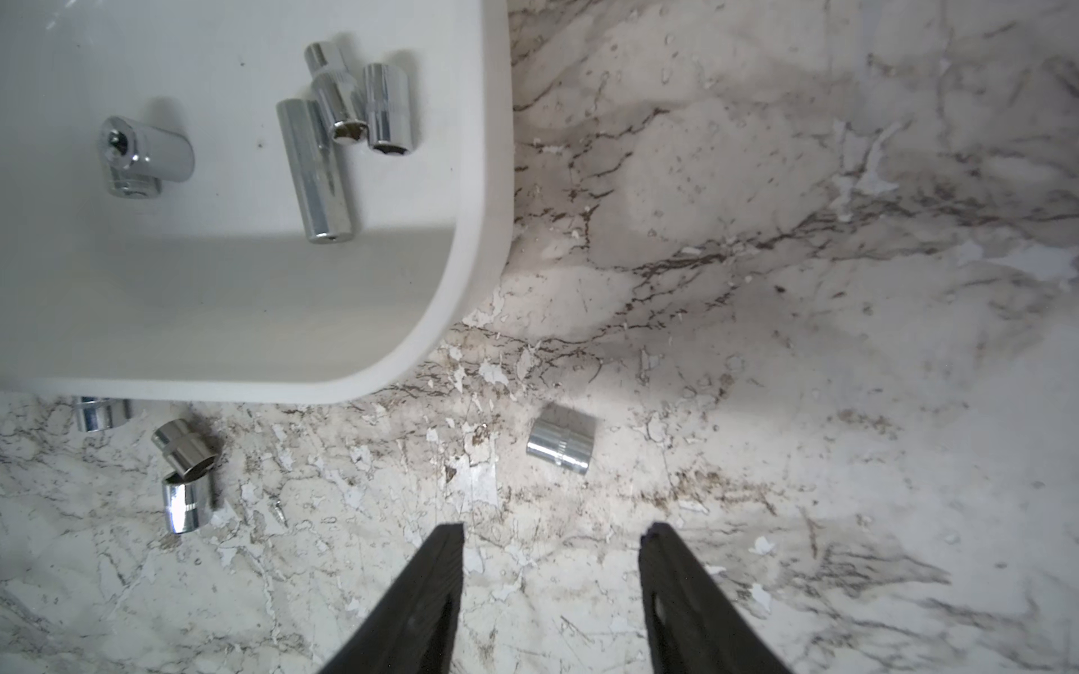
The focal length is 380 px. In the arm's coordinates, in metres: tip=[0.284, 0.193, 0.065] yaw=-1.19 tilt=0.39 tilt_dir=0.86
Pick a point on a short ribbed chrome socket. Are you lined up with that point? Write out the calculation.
Short ribbed chrome socket: pixel (560, 447)
Spot straight below the gripper: (566, 465)
Error right in the picture ≈ -0.003 m
Error up in the picture ≈ 0.007 m
Picture right, in the arm's axes = (cos(yaw), sin(yaw)) = (cos(-1.19), sin(-1.19)) = (0.372, -0.928)
Picture up, in the arm's axes = (-sin(yaw), cos(yaw)) = (0.928, 0.372)
Move = error right × picture right + error up × picture up = -0.003 × (0.372, -0.928) + 0.007 × (0.928, 0.372) = (0.005, 0.005) m
Target = tip + move = (0.284, 0.193) + (0.005, 0.005) = (0.289, 0.198) m
Length of the move = √(0.005² + 0.005²) = 0.007 m
Lined up (within 0.02 m)? 0.007 < 0.02, so yes
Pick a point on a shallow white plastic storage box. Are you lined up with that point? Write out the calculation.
Shallow white plastic storage box: pixel (488, 174)
Spot straight below the gripper: (566, 465)
Error right in the picture ≈ -0.011 m
Error up in the picture ≈ 0.084 m
Picture right, in the arm's axes = (cos(yaw), sin(yaw)) = (cos(-1.19), sin(-1.19)) = (0.372, -0.928)
Picture up, in the arm's axes = (-sin(yaw), cos(yaw)) = (0.928, 0.372)
Move = error right × picture right + error up × picture up = -0.011 × (0.372, -0.928) + 0.084 × (0.928, 0.372) = (0.074, 0.041) m
Target = tip + move = (0.284, 0.193) + (0.074, 0.041) = (0.358, 0.234) m
Length of the move = √(0.074² + 0.041²) = 0.085 m
Lined up (within 0.02 m)? 0.085 ≥ 0.02, so no
